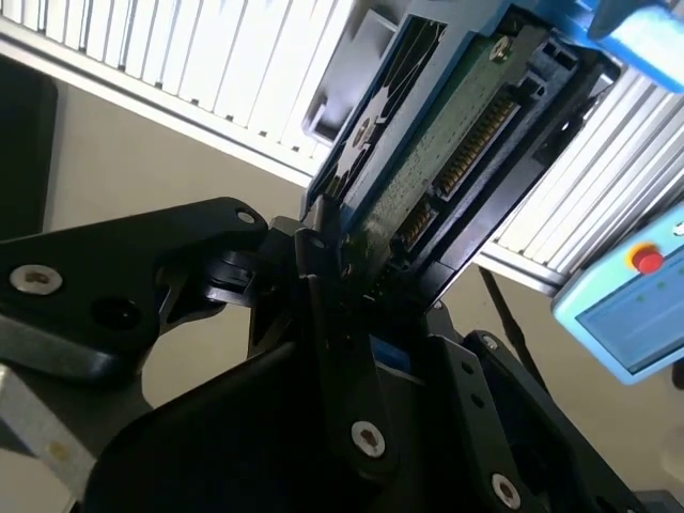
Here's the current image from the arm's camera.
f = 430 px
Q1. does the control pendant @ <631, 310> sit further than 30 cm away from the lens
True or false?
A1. true

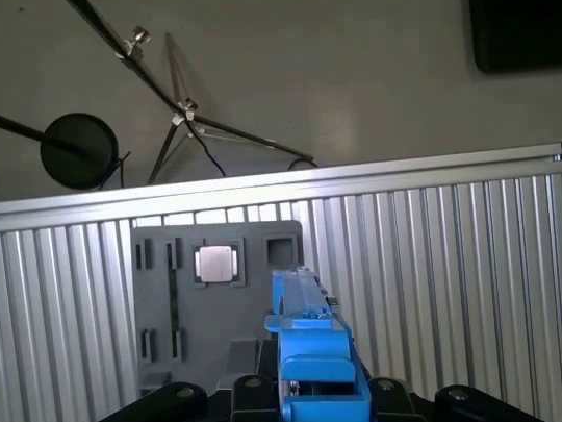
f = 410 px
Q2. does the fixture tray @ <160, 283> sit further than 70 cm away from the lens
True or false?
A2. false

